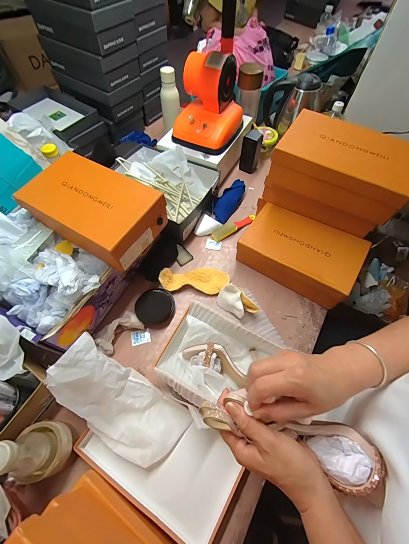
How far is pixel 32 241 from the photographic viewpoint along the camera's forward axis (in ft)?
1.910

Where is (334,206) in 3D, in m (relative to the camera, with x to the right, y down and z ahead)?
(0.308, -0.156, 0.587)

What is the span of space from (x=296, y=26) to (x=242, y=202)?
1.555m

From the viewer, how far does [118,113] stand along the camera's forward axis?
2.890 ft

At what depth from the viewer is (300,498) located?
0.828ft

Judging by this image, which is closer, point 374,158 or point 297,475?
point 297,475

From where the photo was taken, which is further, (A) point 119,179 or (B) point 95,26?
(B) point 95,26

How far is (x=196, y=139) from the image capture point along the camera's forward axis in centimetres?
77.0

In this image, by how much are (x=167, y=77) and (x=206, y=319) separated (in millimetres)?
803

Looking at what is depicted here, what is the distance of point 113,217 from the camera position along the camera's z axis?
1.662ft

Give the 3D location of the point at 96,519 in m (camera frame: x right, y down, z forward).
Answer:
(-0.151, 0.346, 0.347)

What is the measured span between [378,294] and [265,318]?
2.139ft

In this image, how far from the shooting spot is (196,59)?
0.679 m

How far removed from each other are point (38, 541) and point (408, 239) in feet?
4.602

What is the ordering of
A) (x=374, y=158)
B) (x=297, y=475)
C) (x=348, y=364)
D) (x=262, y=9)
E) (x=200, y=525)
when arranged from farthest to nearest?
(x=262, y=9) → (x=374, y=158) → (x=200, y=525) → (x=348, y=364) → (x=297, y=475)

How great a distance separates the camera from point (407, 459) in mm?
220

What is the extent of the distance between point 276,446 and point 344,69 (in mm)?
1105

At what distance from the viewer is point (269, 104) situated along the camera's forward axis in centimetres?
90.7

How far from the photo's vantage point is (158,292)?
2.132 ft

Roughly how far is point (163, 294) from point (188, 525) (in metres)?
0.452

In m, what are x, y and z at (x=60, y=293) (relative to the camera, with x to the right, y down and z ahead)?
(-0.273, 0.041, 0.471)

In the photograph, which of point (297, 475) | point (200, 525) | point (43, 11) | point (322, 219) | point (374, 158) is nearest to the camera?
point (297, 475)
